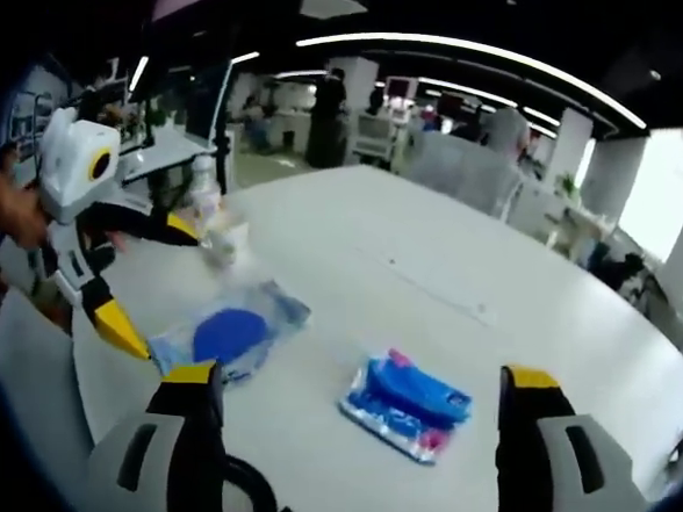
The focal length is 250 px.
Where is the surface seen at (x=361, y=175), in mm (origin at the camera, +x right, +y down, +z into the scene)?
(78, -318, 940)

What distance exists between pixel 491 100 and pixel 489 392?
19.272 feet

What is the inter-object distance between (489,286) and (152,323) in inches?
24.49

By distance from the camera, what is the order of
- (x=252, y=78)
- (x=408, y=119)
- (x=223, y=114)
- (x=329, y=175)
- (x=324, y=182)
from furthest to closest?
1. (x=252, y=78)
2. (x=408, y=119)
3. (x=329, y=175)
4. (x=324, y=182)
5. (x=223, y=114)

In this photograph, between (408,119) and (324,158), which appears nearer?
(408,119)

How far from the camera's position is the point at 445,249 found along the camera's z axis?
1.813ft

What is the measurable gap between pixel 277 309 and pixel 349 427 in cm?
18.4

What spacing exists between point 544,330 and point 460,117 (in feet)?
10.446

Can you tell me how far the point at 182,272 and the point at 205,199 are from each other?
136 millimetres

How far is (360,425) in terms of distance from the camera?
0.726 feet

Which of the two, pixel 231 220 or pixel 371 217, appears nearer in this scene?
pixel 231 220

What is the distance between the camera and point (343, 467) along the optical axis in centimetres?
17.9

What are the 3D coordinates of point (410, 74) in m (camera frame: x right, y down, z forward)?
(1.458, -4.055, 4.239)

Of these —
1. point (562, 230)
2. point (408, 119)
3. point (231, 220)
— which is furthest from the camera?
point (562, 230)

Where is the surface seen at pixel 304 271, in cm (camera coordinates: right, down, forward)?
(-6.4, 2.6, 42.6)

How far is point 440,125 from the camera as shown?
286.9cm

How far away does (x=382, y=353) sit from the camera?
0.305 meters

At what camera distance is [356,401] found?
237 mm

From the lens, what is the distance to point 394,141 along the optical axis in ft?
9.800

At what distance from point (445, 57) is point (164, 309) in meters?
5.840

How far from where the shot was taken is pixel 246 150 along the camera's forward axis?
410.5 centimetres

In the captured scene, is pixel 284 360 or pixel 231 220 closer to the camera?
pixel 284 360

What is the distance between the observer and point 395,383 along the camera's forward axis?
242mm
